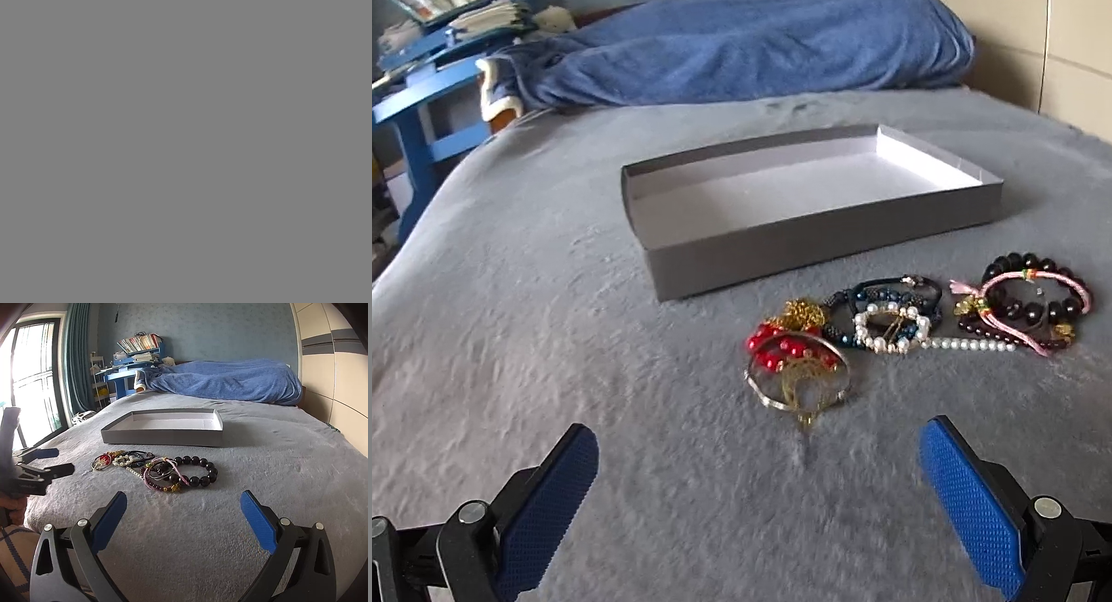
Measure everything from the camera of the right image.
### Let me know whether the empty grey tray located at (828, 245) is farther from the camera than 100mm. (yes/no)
Yes.

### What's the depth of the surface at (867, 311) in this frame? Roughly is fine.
Around 21cm.

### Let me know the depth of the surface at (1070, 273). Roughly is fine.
Roughly 22cm from the viewpoint.

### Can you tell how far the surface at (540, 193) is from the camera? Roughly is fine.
That's 44cm.

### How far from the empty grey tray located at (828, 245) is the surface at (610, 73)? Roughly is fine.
About 93cm, straight-line.

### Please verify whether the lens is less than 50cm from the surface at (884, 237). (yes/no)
Yes.

